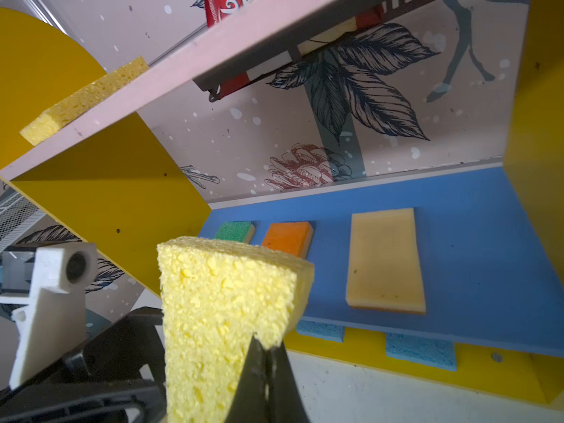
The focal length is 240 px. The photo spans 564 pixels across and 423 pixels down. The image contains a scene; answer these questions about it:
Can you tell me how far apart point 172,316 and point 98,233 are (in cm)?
30.7

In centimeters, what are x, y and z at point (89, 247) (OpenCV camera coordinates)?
(-15.0, 2.6, 17.6)

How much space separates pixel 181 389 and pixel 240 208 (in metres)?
0.393

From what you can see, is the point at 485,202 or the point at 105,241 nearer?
the point at 485,202

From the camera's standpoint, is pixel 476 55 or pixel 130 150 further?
pixel 476 55

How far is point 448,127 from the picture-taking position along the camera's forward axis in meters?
0.518

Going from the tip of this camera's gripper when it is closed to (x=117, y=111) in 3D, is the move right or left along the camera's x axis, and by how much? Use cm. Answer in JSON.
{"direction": "left", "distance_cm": 9.2}

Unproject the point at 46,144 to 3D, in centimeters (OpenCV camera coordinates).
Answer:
(-19.2, -5.1, 18.1)

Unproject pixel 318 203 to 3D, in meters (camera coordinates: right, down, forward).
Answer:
(0.059, -0.013, 0.399)

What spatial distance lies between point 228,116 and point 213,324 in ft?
2.094

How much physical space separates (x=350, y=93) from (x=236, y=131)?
32.1 centimetres

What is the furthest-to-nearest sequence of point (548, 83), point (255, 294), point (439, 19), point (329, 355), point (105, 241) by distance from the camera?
point (439, 19) > point (329, 355) > point (105, 241) > point (548, 83) > point (255, 294)

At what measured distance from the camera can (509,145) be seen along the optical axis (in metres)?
0.281

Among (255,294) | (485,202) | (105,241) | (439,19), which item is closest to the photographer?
(255,294)

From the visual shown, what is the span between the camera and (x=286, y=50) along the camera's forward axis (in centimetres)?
34.9

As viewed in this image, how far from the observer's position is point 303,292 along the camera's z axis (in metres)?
0.087

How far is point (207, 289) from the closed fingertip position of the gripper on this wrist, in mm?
31

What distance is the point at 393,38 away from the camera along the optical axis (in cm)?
44.3

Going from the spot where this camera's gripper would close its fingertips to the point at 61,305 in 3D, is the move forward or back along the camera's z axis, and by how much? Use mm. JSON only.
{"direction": "forward", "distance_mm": 67}

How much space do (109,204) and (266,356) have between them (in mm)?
372

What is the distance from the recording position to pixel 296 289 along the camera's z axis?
0.081 m

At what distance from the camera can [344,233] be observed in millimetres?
336

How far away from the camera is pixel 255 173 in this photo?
76.2 cm

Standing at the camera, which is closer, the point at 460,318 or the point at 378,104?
the point at 460,318

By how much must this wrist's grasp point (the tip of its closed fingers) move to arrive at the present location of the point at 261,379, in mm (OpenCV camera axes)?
(1, -3, -25)

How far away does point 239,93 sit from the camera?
1.967 ft

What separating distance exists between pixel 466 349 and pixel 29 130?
0.530 m
